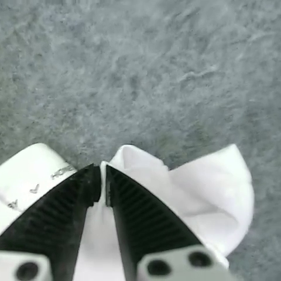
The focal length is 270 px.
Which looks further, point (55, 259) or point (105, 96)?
point (105, 96)

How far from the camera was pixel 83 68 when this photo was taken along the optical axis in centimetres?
13.4

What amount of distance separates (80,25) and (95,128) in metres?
0.053

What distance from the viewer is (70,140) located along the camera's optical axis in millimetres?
149

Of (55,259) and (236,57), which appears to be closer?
(55,259)

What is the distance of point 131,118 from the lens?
14.4 cm

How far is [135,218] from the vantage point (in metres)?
0.099

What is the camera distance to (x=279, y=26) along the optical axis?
0.420ft

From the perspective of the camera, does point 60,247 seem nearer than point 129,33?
Yes

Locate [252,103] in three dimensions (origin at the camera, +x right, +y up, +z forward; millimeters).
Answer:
(56, 19, 141)

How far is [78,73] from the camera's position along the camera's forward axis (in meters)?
0.135

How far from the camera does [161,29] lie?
0.128 metres

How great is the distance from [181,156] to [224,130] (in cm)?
2.6

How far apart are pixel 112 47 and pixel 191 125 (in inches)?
2.26

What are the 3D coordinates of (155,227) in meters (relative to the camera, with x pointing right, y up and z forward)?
(0.005, -0.030, 0.094)

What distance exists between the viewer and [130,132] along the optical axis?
147 millimetres
